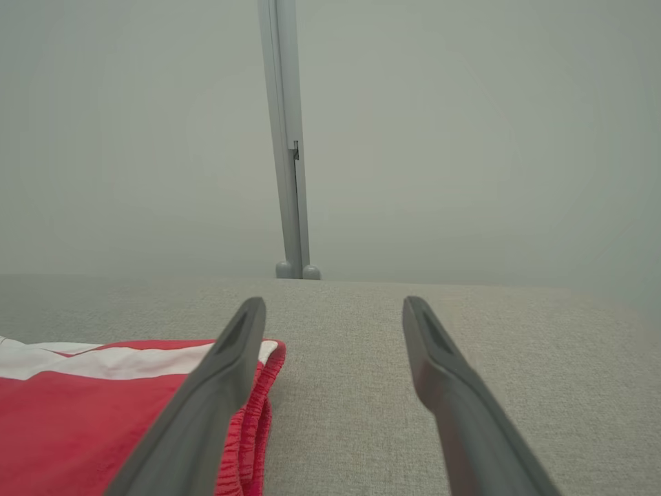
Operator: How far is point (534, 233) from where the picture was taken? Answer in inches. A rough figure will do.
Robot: about 26 in
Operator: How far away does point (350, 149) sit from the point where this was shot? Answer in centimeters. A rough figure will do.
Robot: about 65 cm
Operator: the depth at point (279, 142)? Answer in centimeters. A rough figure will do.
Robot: about 68 cm
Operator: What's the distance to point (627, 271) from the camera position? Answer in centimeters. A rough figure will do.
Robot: about 66 cm
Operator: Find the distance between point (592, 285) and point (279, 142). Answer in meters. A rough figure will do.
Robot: about 0.69 m
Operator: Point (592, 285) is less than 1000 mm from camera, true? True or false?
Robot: true
